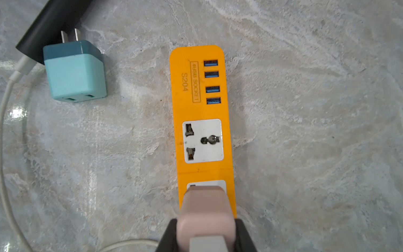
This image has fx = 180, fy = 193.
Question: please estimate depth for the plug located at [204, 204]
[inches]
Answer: 3 in

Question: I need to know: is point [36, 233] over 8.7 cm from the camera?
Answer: yep

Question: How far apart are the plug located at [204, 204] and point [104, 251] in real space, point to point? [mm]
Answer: 159 mm

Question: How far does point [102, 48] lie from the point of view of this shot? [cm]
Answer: 19 cm

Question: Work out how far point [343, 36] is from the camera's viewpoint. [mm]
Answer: 191 mm

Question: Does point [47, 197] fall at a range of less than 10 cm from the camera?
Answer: nope

